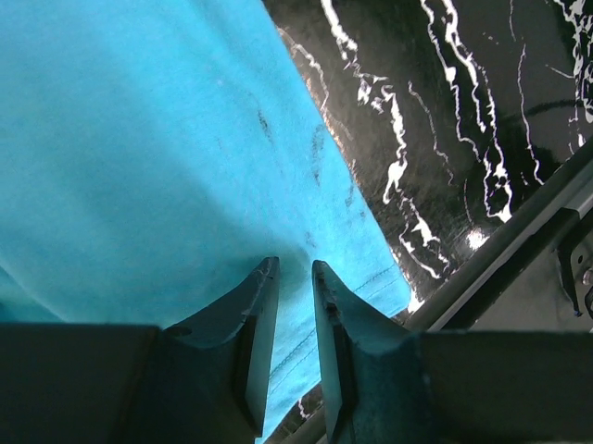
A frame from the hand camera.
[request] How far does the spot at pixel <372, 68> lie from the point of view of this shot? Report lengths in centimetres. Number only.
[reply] 15.6
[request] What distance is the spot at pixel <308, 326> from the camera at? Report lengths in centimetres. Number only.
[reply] 16.3
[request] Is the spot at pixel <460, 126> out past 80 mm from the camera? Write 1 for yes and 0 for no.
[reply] 1
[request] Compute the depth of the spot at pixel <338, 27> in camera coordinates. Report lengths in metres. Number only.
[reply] 0.145
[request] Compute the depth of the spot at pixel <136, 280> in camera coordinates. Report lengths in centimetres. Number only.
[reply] 12.3
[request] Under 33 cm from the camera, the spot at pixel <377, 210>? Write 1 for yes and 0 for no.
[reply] 1
